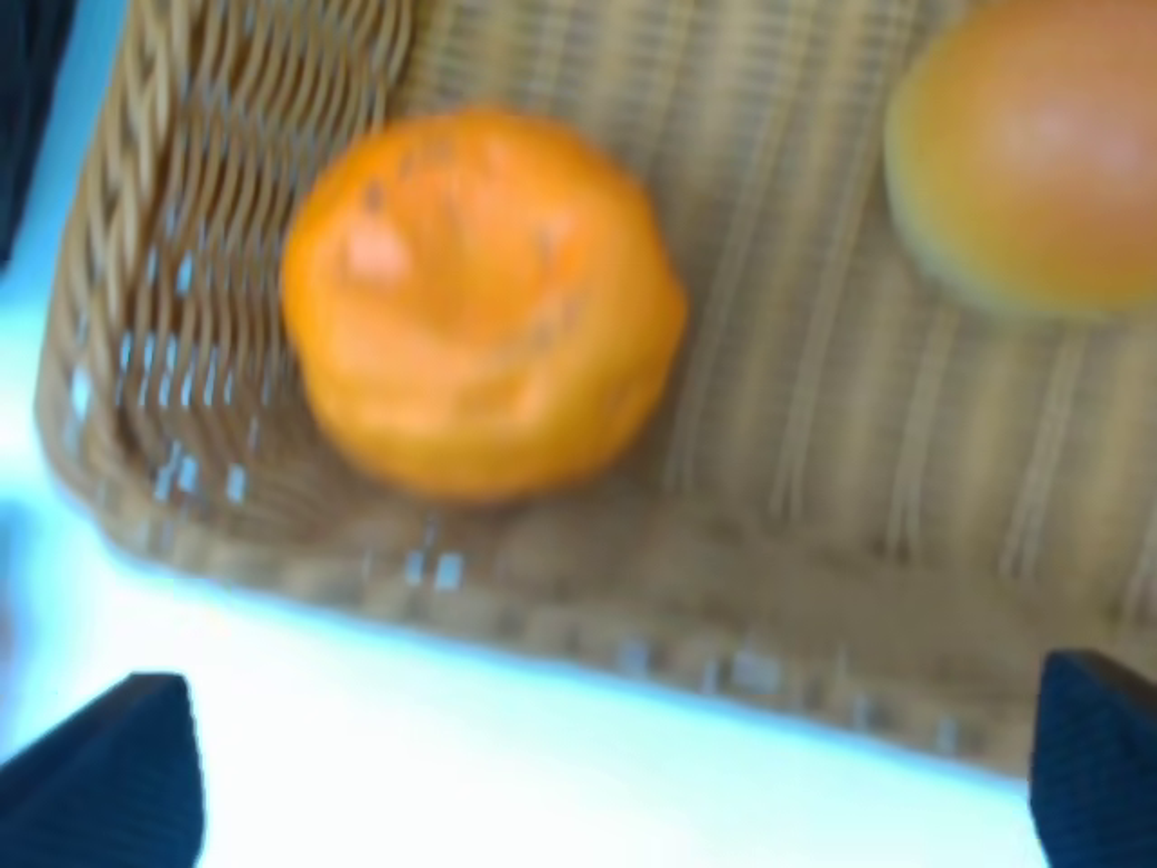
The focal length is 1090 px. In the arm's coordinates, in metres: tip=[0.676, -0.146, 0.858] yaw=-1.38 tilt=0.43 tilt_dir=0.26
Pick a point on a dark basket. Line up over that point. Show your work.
Dark basket: pixel (33, 73)
Where the gripper would land: (615, 648)
Offset right in the image ≈ -0.130 m
Offset up in the image ≈ 0.121 m
Image right, in the arm's axes = (cos(yaw), sin(yaw)) = (cos(-1.38), sin(-1.38)) = (0.190, -0.982)
Image up, in the arm's axes = (-sin(yaw), cos(yaw)) = (0.982, 0.190)
Move = offset right * image right + offset up * image up = -0.130 * (0.190, -0.982) + 0.121 * (0.982, 0.190) = (0.094, 0.151) m
New position = tip + move = (0.676, -0.146) + (0.094, 0.151) = (0.770, 0.005) m
Length of the move = sqrt(0.094^2 + 0.151^2) = 0.178 m
Lined up to begin with (within 0.02 m)? 0.178 >= 0.02, so no
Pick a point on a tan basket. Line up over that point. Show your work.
Tan basket: pixel (890, 496)
Where the gripper would land: (615, 648)
Offset right in the image ≈ 0.061 m
Offset up in the image ≈ 0.024 m
Image right, in the arm's axes = (cos(yaw), sin(yaw)) = (cos(-1.38), sin(-1.38)) = (0.190, -0.982)
Image up, in the arm's axes = (-sin(yaw), cos(yaw)) = (0.982, 0.190)
Move = offset right * image right + offset up * image up = 0.061 * (0.190, -0.982) + 0.024 * (0.982, 0.190) = (0.035, -0.055) m
New position = tip + move = (0.676, -0.146) + (0.035, -0.055) = (0.711, -0.201) m
Length of the move = sqrt(0.035^2 + (-0.055)^2) = 0.065 m
Lined up to begin with (within 0.02 m)? 0.065 >= 0.02, so no
